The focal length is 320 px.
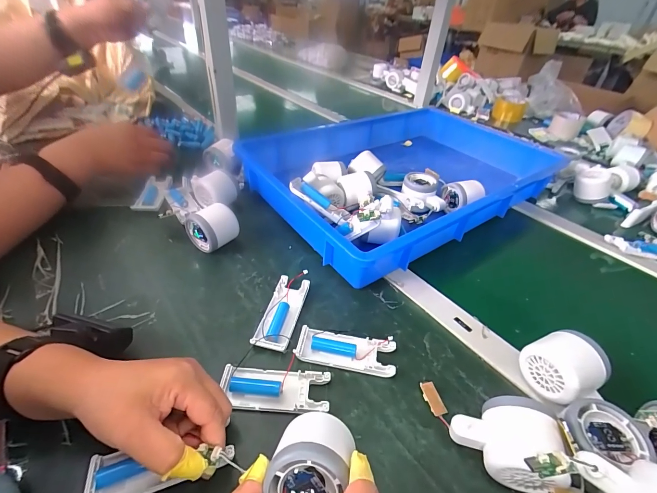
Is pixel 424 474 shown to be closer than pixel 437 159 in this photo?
Yes

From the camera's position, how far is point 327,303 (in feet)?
1.33

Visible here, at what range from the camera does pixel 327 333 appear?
0.36 m

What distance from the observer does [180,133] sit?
2.424 feet

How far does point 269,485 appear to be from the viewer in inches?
8.14

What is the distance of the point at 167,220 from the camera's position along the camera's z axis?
50.9cm

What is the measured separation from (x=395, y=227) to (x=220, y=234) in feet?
0.81

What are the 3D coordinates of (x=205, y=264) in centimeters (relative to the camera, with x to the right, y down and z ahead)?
(-17.3, 2.5, 44.8)

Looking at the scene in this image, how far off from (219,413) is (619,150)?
3.273ft

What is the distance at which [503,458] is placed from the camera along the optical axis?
25.4 cm

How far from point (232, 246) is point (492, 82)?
112.9 centimetres

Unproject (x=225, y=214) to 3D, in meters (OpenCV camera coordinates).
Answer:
(-0.145, -0.044, 0.446)

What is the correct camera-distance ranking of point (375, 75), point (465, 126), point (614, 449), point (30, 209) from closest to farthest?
point (614, 449) → point (30, 209) → point (465, 126) → point (375, 75)

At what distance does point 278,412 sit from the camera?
301 mm

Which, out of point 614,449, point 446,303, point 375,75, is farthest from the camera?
point 375,75

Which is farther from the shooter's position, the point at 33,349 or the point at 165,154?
the point at 165,154

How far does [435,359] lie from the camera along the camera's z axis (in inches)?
13.92

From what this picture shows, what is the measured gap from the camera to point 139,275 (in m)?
0.42

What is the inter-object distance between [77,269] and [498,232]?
0.70 metres

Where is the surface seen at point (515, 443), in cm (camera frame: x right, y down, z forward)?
(15.1, 15.8, 25.5)

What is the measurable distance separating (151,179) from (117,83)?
1.243ft

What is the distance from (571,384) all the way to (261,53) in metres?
1.95
